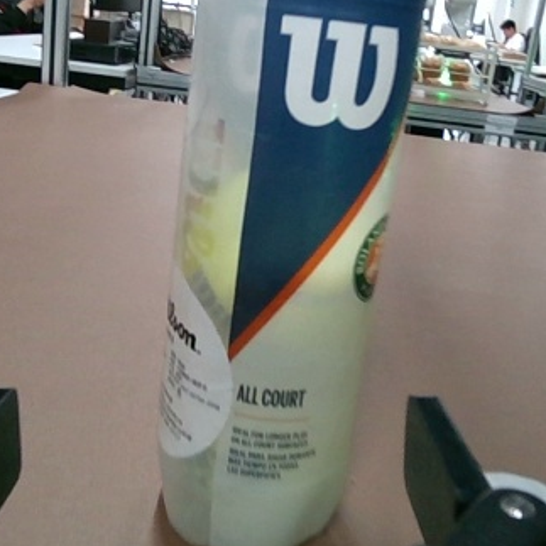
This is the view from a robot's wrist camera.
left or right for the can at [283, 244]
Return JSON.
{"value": "right"}
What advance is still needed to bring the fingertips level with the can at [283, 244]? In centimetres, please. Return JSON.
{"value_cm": 3.9}
